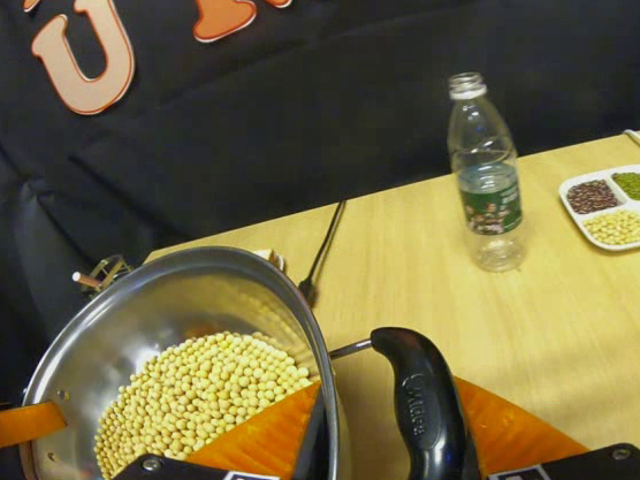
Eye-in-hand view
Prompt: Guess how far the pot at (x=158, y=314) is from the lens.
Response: 285 millimetres.

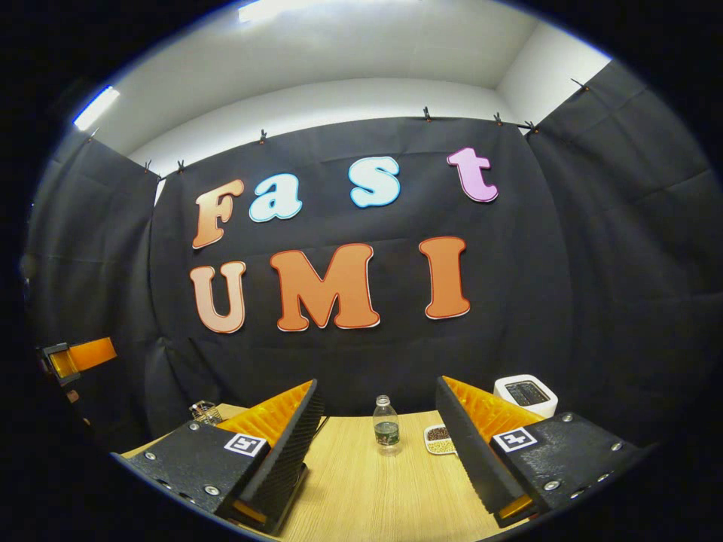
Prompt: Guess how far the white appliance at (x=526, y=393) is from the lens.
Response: 383 millimetres.

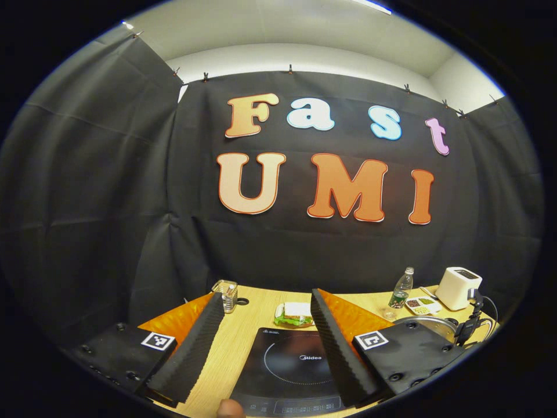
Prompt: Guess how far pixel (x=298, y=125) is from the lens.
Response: 728 millimetres.

